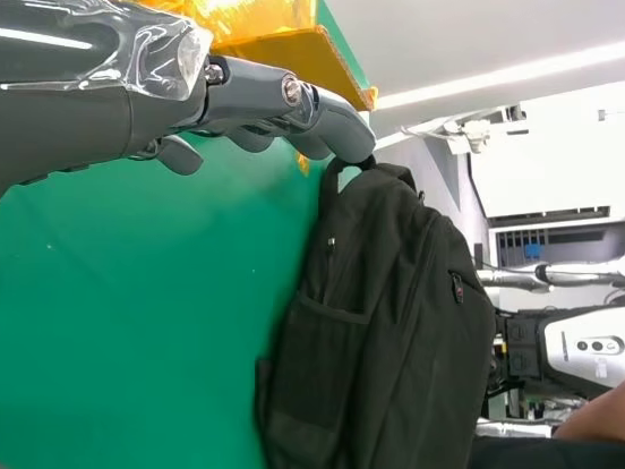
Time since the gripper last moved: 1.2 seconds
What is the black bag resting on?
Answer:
A green surface
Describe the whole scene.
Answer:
A dark grey robot hand, partly wrapped in clear plastic, reaches to the top handle of a black backpack on a green surface. Something orange and shiny is near the hand, and the room behind has white walls and other robotic-looking equipment. The view appears turned sideways.
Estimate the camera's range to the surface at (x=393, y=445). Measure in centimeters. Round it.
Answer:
around 47 centimeters
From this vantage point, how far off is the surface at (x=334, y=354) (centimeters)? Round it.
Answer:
around 51 centimeters
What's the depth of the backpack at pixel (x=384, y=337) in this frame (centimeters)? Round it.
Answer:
around 51 centimeters
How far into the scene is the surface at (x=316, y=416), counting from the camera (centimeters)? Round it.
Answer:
around 48 centimeters
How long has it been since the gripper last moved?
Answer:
1.2 seconds
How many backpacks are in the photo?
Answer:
There is one backpack.
